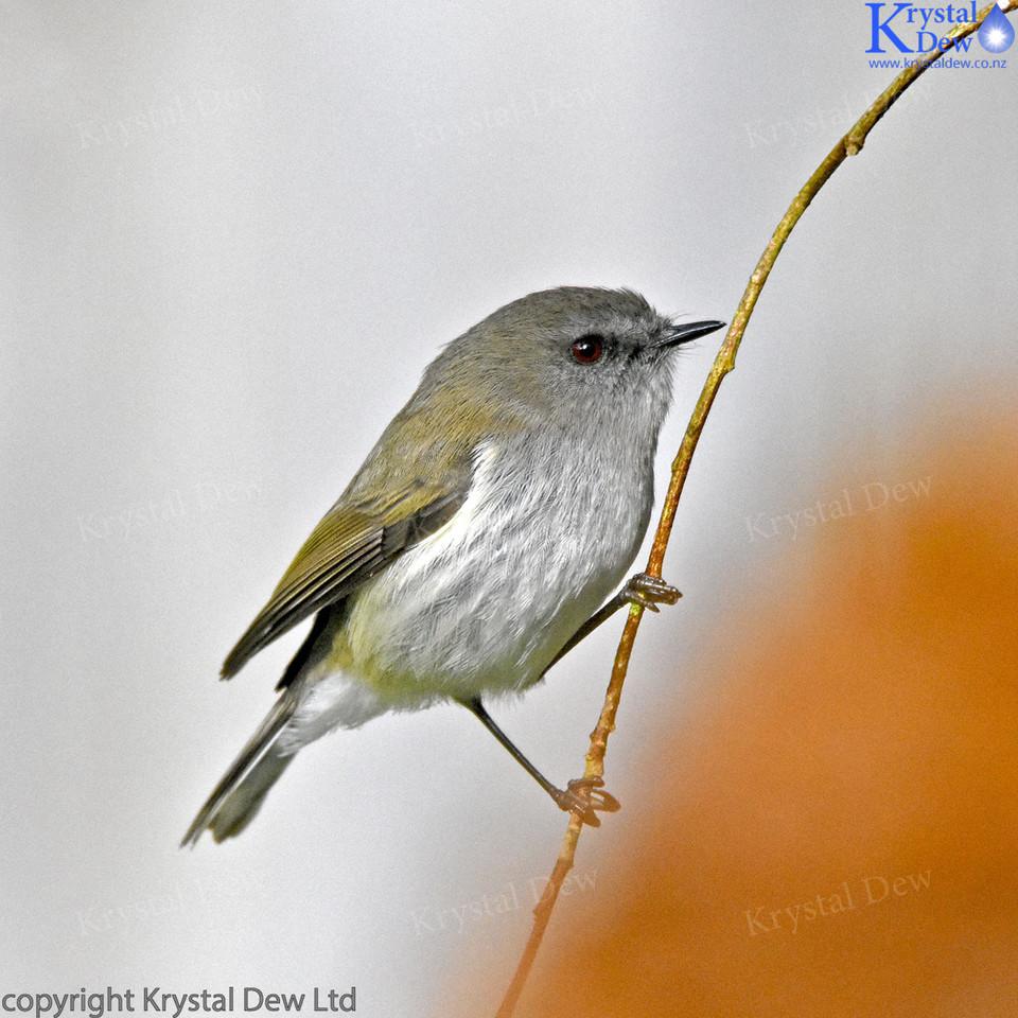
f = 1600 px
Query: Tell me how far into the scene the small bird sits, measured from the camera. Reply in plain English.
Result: Its depth is about 8.0 in.
